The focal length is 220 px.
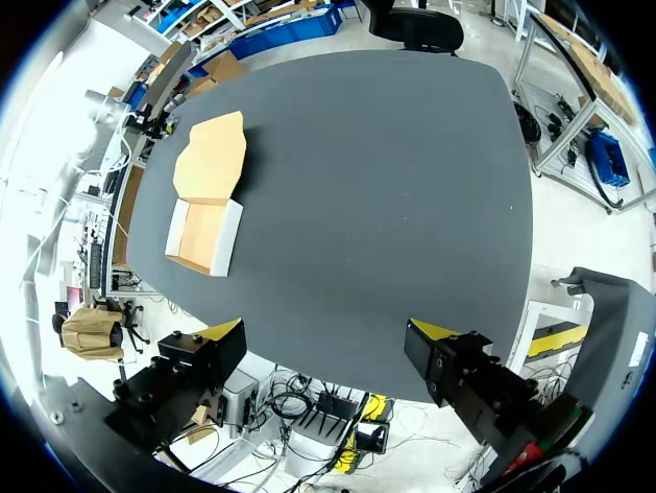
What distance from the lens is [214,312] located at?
1.289ft

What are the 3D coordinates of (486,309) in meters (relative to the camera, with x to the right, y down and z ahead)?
(0.224, 0.089, 0.242)

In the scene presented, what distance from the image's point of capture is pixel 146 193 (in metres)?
0.593

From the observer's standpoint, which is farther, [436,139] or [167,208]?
[167,208]

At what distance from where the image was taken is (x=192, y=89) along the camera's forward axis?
1316mm

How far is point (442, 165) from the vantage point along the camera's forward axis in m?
0.287

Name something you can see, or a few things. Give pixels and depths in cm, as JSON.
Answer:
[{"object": "box", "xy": [205, 198], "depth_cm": 39.8}]

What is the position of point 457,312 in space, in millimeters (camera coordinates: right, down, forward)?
(179, 91, 257)

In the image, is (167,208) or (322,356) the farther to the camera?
(167,208)

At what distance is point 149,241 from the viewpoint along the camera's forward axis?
0.531 meters

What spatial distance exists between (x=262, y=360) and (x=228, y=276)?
928 millimetres

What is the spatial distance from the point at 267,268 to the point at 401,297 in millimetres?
219

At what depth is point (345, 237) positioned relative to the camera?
324 millimetres

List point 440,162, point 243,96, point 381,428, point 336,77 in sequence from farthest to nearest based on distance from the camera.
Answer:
point 381,428 → point 243,96 → point 336,77 → point 440,162

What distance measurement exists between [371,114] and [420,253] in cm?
25.5

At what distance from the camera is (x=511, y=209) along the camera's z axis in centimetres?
24.3

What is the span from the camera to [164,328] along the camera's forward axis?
1563 millimetres

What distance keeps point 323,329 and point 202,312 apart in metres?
0.280
